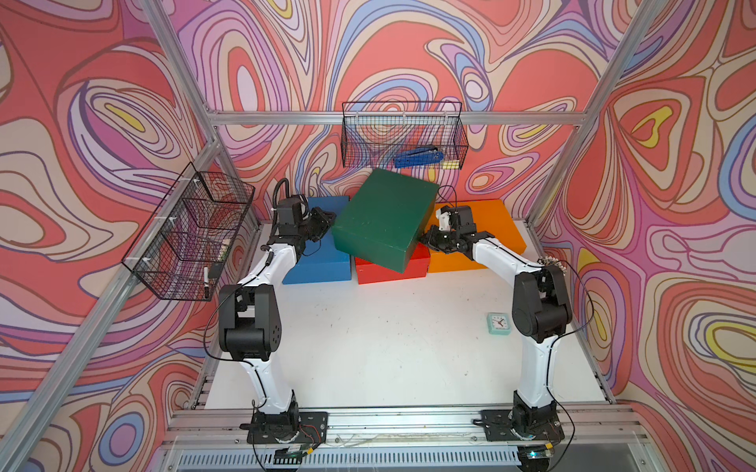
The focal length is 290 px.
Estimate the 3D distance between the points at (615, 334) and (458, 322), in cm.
43.6
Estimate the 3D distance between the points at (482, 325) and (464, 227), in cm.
35.7
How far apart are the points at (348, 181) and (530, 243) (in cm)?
76.8
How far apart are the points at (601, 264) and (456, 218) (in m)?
0.476
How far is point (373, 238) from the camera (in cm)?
85.9
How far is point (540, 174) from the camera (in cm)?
110.0
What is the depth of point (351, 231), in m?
0.884
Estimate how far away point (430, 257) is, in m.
0.989
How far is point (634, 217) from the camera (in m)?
0.758
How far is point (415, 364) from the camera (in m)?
0.862
